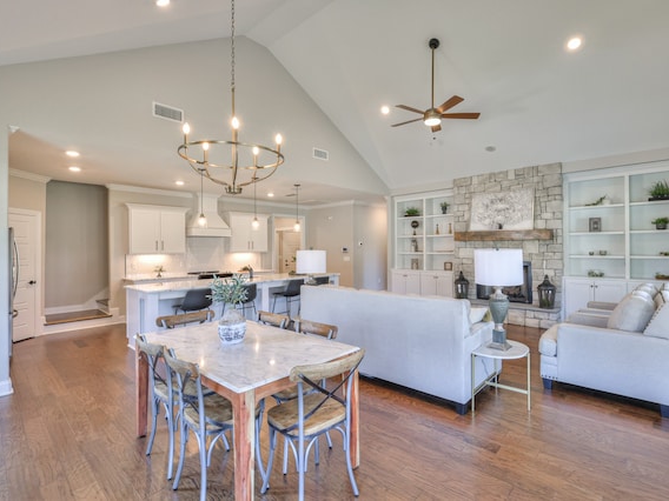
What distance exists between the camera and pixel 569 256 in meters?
6.19

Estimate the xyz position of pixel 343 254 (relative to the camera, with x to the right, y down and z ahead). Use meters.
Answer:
(0.26, 0.11, 9.55)

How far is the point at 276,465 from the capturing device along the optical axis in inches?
93.7

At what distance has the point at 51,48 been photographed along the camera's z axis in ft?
11.6

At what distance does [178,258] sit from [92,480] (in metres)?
6.16

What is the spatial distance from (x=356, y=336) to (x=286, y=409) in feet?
5.55

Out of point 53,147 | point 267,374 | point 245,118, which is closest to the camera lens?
point 267,374

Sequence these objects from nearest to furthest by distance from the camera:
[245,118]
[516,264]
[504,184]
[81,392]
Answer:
[516,264], [81,392], [245,118], [504,184]

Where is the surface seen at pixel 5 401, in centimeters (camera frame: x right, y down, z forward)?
(-306, 141, 345)

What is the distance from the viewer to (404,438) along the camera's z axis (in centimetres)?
265

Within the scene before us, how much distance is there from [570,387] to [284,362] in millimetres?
3100

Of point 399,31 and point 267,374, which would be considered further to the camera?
point 399,31

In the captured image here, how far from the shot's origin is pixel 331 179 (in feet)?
23.0

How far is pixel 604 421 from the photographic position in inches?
110

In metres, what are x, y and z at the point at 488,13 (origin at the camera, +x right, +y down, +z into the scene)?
(1.92, -2.95, 4.32)

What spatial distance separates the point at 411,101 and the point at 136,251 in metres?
5.87

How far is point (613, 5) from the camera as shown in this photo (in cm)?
382

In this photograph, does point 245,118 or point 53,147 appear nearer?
point 53,147

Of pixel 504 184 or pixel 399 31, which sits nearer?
pixel 399 31

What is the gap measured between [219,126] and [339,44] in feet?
7.35

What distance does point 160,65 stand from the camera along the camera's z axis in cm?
474

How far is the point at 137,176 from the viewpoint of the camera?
631cm

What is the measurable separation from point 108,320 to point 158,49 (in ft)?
16.1
